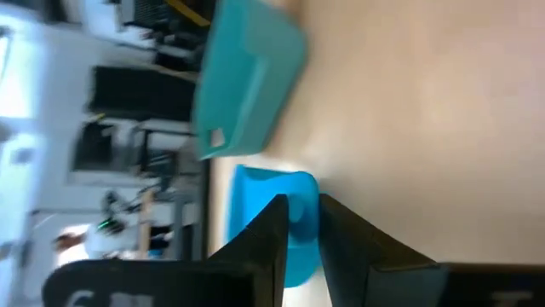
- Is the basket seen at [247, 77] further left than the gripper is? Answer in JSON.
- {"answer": true}
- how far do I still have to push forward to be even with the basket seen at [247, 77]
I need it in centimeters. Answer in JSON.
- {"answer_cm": 23.4}
